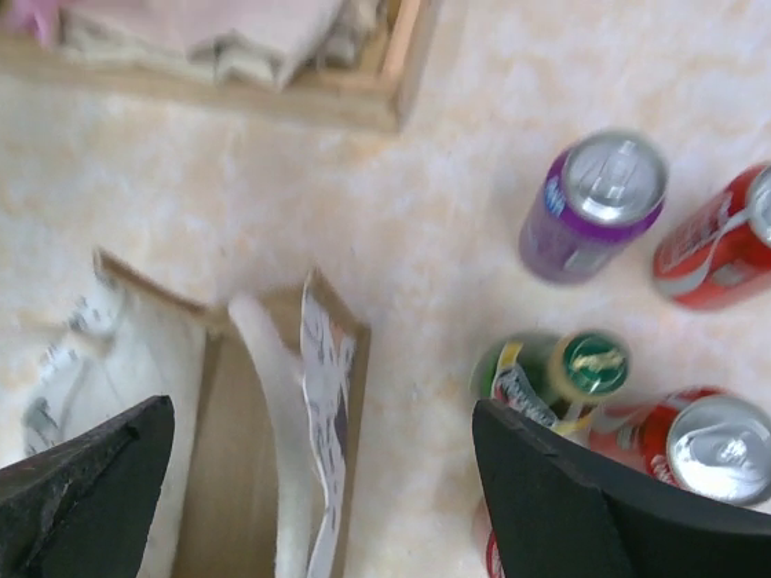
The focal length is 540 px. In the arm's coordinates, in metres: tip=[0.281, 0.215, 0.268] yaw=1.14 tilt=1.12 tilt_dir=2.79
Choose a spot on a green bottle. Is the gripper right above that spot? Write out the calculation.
Green bottle: at (552, 377)
Going straight down, the gripper lands at: (384, 444)
Offset right in the picture ≈ 0.078 m
Offset up in the picture ≈ 0.018 m
Picture right, in the arm's axes = (cos(yaw), sin(yaw)) = (cos(1.14), sin(1.14)) = (0.418, 0.909)
Picture up, in the arm's axes = (-sin(yaw), cos(yaw)) = (-0.909, 0.418)
Move = offset right × picture right + offset up × picture up = 0.078 × (0.418, 0.909) + 0.018 × (-0.909, 0.418) = (0.016, 0.078) m
New position = tip + move = (0.281, 0.215) + (0.016, 0.078) = (0.297, 0.293) m
Length of the move = √(0.016² + 0.078²) = 0.080 m
Lined up (within 0.02 m)? 0.080 ≥ 0.02, so no
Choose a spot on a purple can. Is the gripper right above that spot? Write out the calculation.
Purple can: at (602, 196)
Going straight down, the gripper lands at: (384, 444)
Offset right in the picture ≈ 0.127 m
Offset up in the picture ≈ 0.126 m
Picture right, in the arm's axes = (cos(yaw), sin(yaw)) = (cos(1.14), sin(1.14)) = (0.418, 0.909)
Picture up, in the arm's axes = (-sin(yaw), cos(yaw)) = (-0.909, 0.418)
Move = offset right × picture right + offset up × picture up = 0.127 × (0.418, 0.909) + 0.126 × (-0.909, 0.418) = (-0.061, 0.168) m
New position = tip + move = (0.281, 0.215) + (-0.061, 0.168) = (0.220, 0.383) m
Length of the move = √((-0.061)² + 0.168²) = 0.179 m
Lined up (within 0.02 m)? 0.179 ≥ 0.02, so no
